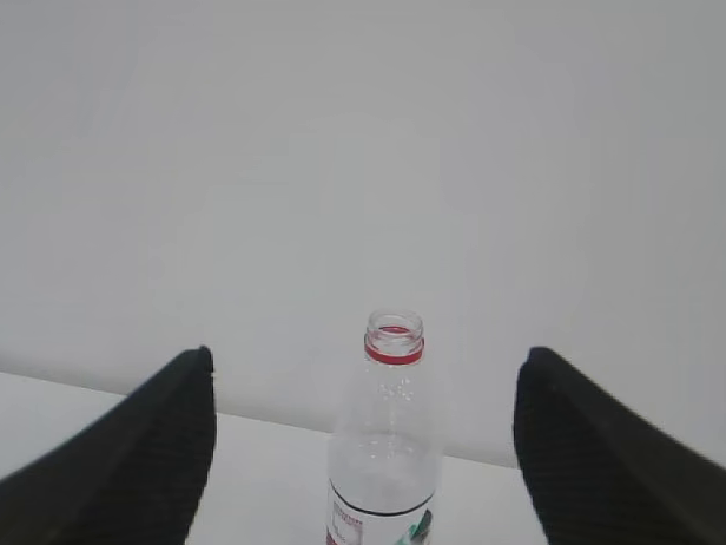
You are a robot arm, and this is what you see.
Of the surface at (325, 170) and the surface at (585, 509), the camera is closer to the surface at (585, 509).
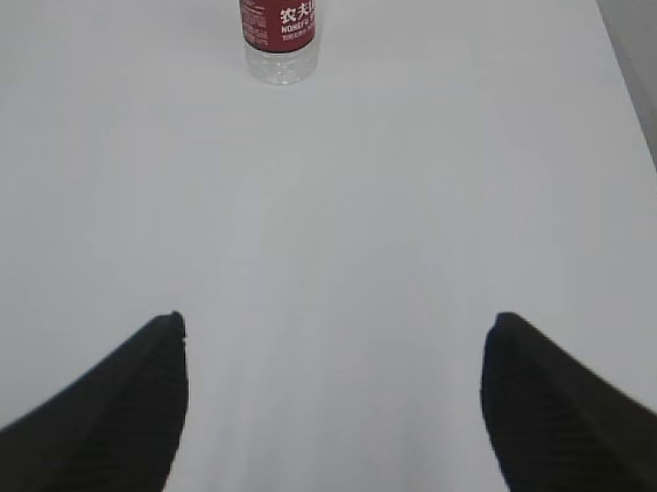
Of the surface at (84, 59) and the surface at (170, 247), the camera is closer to the surface at (170, 247).
